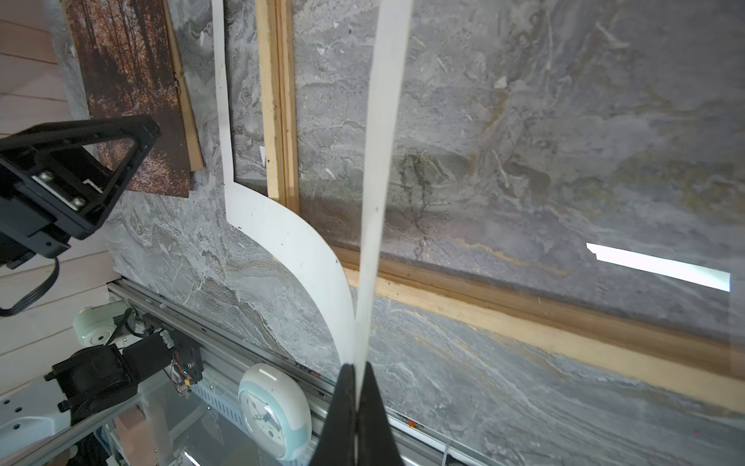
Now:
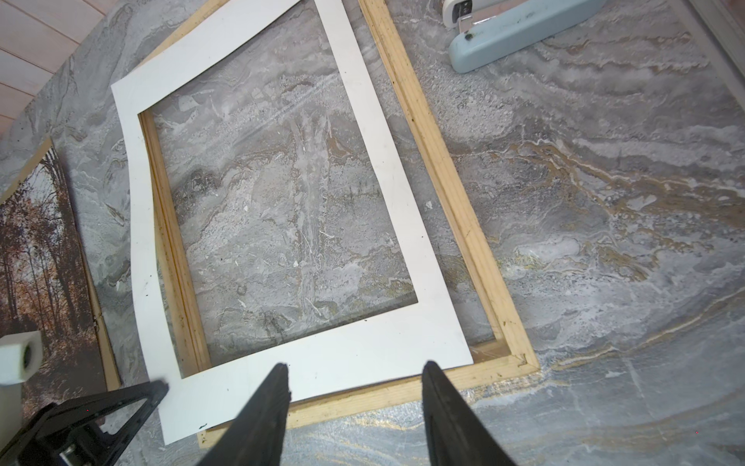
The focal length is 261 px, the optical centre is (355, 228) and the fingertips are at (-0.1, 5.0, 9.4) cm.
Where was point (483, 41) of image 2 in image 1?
out of view
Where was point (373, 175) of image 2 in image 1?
out of view
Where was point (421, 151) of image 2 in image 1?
out of view
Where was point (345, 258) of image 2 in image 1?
[626, 102]
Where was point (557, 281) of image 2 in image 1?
out of view
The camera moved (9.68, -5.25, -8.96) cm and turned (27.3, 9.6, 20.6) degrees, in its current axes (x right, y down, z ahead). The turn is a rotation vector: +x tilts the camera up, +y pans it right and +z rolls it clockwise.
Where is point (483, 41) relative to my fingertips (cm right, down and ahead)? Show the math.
Same point in image 1: out of view, so can't triangulate
Depth ≈ 19.2 cm
Right of the camera ≈ 9.6 cm
Down from the camera ≈ -12.9 cm
Offset = (right, down, depth) - fingertips = (9.6, -12.9, 19.2) - (-0.1, 5.0, 9.4) = (9.7, -17.9, 9.8) cm
Is that point where the fingertips would close? no
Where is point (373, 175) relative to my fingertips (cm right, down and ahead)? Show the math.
Same point in image 1: out of view, so can't triangulate
Depth ≈ 24.4 cm
Right of the camera ≈ 1.7 cm
Down from the camera ≈ -4.7 cm
Offset = (right, down, depth) - fingertips = (1.7, -4.7, 24.4) - (-0.1, 5.0, 9.4) = (1.8, -9.7, 15.0) cm
Is that point where the fingertips would close? no
